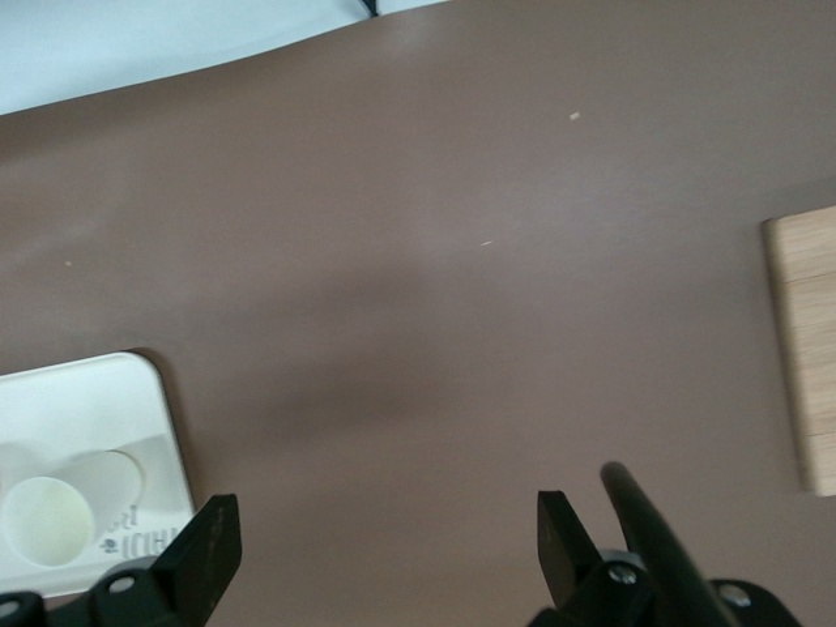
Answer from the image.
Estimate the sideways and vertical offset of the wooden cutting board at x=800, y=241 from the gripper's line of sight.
right 31.9 cm, up 9.1 cm
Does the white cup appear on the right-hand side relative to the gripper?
nope
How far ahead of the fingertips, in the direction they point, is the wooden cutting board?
24.9 cm
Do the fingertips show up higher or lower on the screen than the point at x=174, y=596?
higher
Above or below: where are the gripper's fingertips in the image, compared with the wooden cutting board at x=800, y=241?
below
